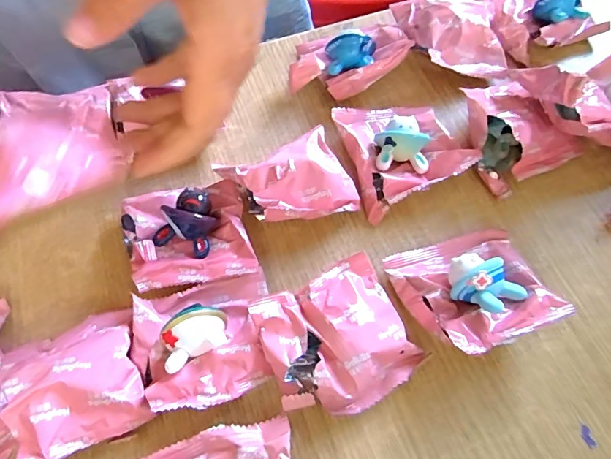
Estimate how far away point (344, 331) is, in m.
0.214
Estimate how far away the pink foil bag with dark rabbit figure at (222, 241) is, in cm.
25.4
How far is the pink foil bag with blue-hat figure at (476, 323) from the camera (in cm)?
24.0
